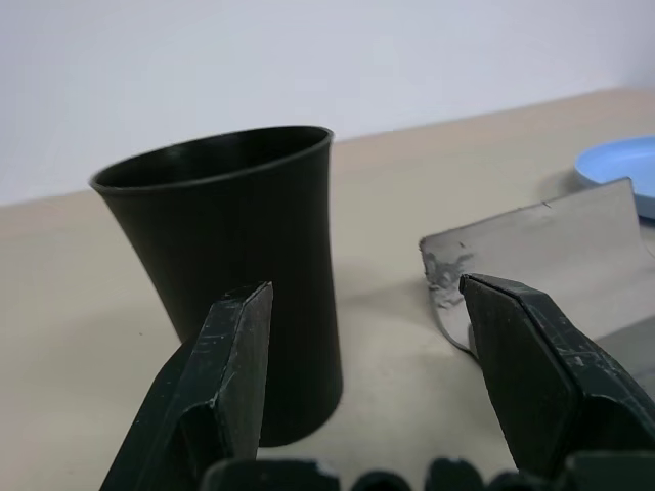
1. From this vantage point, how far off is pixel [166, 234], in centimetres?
10.9 centimeters
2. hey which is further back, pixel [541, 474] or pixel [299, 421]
pixel [299, 421]
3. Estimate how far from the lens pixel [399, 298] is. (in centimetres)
22.8 centimeters
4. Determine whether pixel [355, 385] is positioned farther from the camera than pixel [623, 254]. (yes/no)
no
